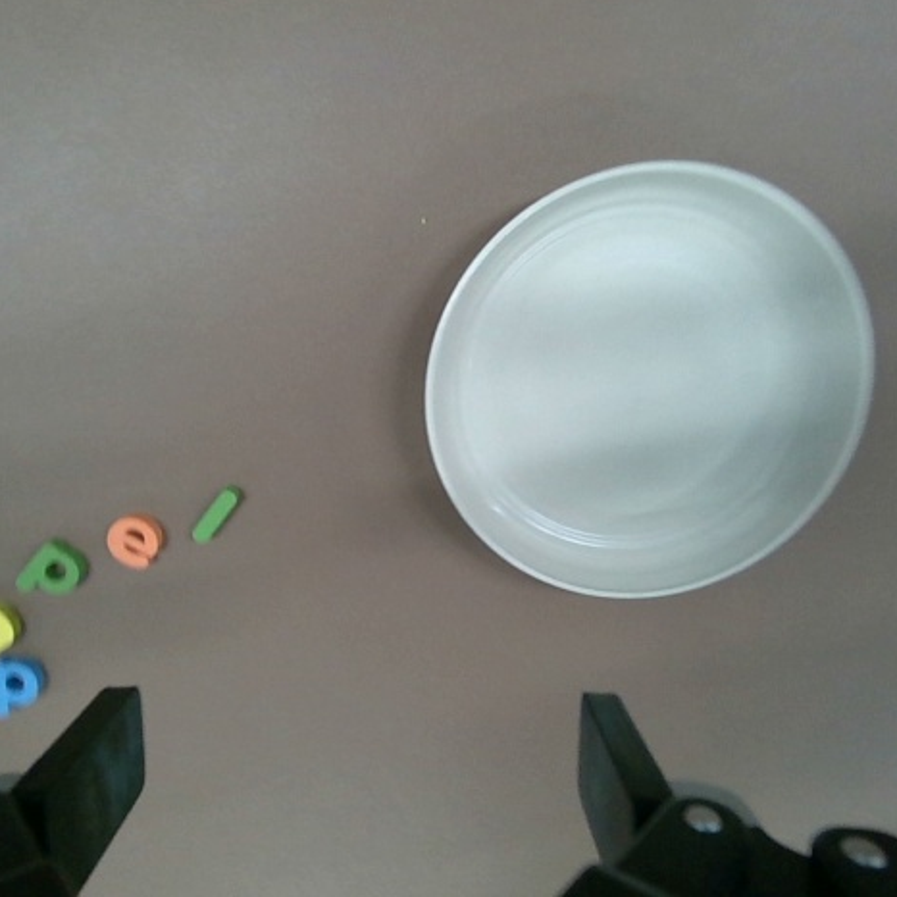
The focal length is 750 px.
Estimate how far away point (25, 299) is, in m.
0.35
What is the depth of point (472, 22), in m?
0.31
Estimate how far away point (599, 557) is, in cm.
37.0
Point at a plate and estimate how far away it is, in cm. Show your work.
Position in the image: (649, 385)
Opposite edges: (428, 379), (872, 379)
Size in pixels = 872 - 428 = 444 px
Actual size ~ 19.8 cm
Depth = focal length * actual size / size in pixels = 750 * 19.8 / 444 = 33.4 cm
